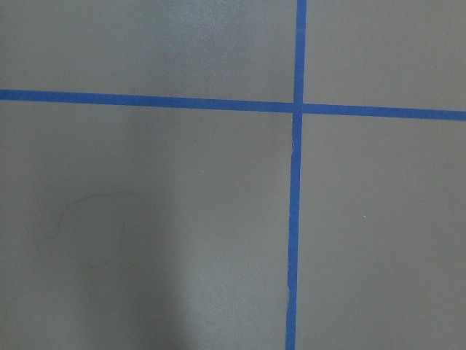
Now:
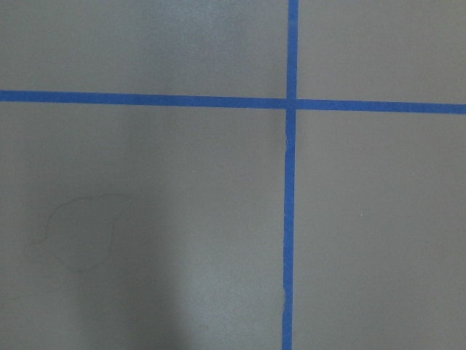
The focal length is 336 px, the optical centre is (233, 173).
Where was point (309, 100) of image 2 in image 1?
[315, 105]
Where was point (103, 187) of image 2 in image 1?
[114, 186]
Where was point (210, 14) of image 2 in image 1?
[221, 20]
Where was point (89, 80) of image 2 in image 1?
[103, 82]
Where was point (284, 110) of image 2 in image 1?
[291, 114]
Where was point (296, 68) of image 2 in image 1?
[303, 73]
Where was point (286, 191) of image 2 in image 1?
[292, 192]
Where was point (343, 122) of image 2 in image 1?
[347, 126]
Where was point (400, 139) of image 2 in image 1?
[403, 144]
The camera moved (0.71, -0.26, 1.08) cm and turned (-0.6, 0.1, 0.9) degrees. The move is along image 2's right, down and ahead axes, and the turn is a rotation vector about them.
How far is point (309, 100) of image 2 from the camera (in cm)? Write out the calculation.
Same point in image 1: (315, 105)
Lens distortion: small
With the camera's turn undone = (315, 105) rotated by (0.6, -0.1, -0.9) degrees = (313, 100)
Shift in x = 313 − 309 = 4 px, too small to triangulate
Depth ≈ 33.1 cm
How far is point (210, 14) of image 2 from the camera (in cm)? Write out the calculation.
Same point in image 1: (221, 20)
Lens distortion: small
With the camera's turn undone = (221, 20) rotated by (0.6, -0.1, -0.9) degrees = (218, 16)
Shift in x = 218 − 210 = 8 px, too small to triangulate
Depth ≈ 32.0 cm
